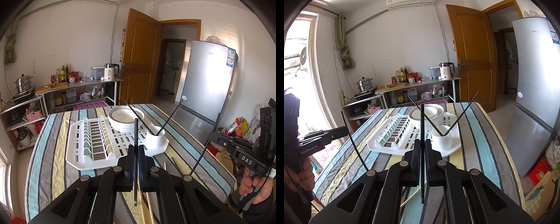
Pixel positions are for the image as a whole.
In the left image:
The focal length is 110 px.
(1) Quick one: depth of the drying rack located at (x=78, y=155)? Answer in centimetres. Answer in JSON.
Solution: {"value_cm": 31.1}
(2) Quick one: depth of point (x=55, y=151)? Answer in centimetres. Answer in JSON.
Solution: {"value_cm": 30.8}
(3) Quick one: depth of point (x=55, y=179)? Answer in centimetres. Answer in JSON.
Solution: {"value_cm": 21.4}
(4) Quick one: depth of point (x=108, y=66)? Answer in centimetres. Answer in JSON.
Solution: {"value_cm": 125.7}
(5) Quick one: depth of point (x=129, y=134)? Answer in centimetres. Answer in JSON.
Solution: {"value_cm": 45.6}
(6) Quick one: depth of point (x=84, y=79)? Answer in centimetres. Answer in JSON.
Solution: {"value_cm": 138.7}
